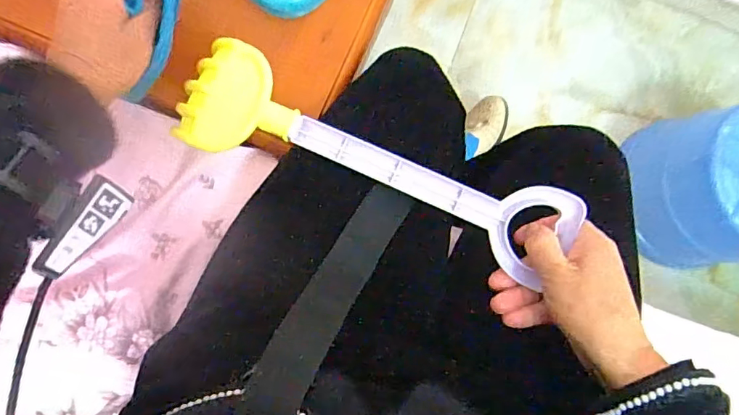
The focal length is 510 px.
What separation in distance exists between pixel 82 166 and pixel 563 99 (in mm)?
974

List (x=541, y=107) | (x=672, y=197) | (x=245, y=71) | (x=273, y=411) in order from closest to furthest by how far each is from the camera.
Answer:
(x=273, y=411), (x=245, y=71), (x=672, y=197), (x=541, y=107)

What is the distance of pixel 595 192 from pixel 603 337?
0.21 m

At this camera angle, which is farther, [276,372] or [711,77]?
[711,77]

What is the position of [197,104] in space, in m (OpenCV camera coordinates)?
(-0.129, -0.077, 0.384)

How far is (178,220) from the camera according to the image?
42.4 centimetres

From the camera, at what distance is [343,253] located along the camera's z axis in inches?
13.69

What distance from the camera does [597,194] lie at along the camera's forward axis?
0.48 metres

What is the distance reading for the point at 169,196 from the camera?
427 millimetres

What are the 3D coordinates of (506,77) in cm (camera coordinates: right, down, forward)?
(28.0, -26.5, 105.3)

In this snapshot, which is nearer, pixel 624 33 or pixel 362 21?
pixel 362 21

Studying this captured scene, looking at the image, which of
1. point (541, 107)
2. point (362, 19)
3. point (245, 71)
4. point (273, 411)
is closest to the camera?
point (273, 411)

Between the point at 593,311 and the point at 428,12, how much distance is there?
2.832ft

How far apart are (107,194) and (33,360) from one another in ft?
0.53

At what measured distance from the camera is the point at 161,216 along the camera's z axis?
0.42 metres

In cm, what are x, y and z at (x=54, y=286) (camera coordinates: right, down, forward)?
(-23.9, 6.0, 39.1)

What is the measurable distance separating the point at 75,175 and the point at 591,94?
3.411ft

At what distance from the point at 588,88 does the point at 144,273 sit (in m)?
0.99

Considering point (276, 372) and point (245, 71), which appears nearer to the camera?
point (276, 372)

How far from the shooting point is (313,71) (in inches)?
18.67

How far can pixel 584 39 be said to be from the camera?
1098 millimetres

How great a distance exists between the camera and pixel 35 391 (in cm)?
39.6

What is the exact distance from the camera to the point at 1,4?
17.91 inches
